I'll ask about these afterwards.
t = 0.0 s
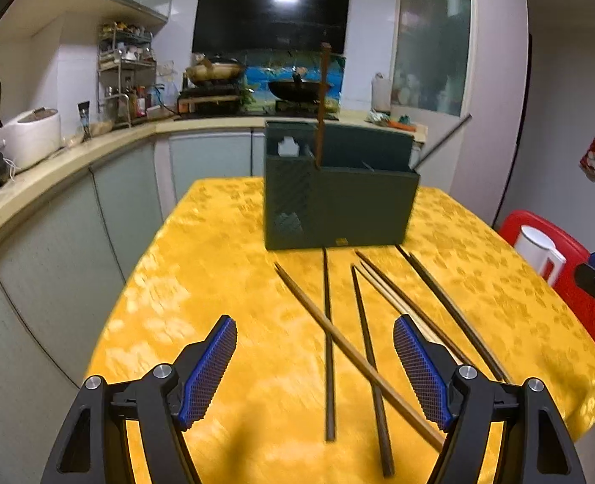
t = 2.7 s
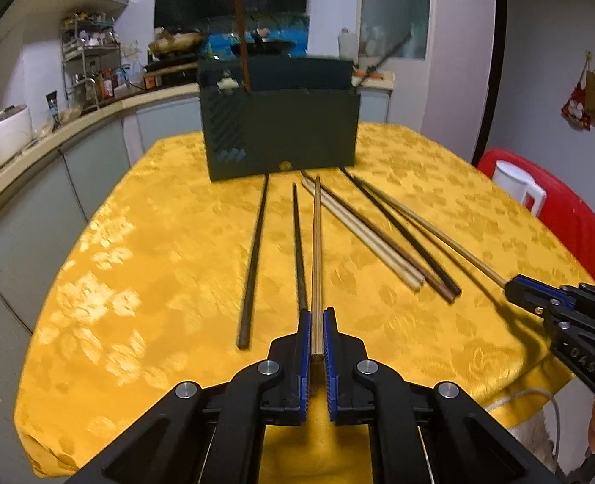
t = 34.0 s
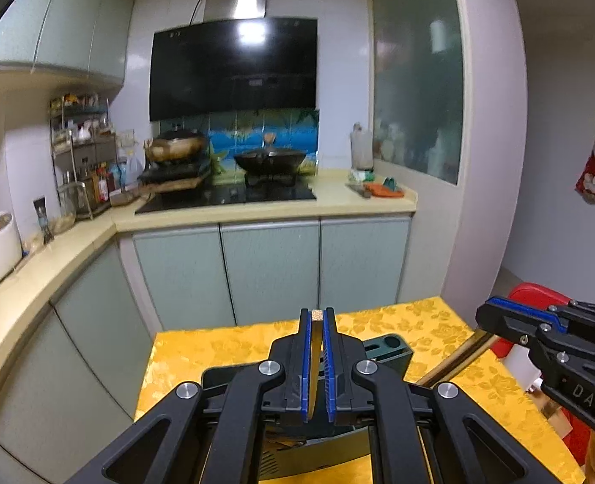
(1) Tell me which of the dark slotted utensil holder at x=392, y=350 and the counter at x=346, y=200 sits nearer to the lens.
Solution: The dark slotted utensil holder
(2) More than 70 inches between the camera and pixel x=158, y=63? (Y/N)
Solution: N
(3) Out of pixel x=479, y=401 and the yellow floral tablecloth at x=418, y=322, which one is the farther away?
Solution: The yellow floral tablecloth at x=418, y=322
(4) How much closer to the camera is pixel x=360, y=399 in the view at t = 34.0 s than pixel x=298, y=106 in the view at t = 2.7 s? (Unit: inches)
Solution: 9.1 inches
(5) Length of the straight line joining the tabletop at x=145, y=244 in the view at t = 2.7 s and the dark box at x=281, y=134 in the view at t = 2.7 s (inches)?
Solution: 8.2 inches
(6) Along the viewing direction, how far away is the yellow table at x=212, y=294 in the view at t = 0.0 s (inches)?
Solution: 10.7 inches
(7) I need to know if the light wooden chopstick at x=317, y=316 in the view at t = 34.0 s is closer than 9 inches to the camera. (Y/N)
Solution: Y
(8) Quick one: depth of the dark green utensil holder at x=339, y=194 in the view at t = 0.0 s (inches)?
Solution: 12.5 inches
